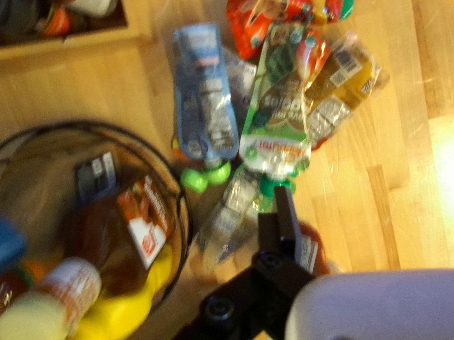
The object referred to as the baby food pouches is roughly 156 millimeters long.
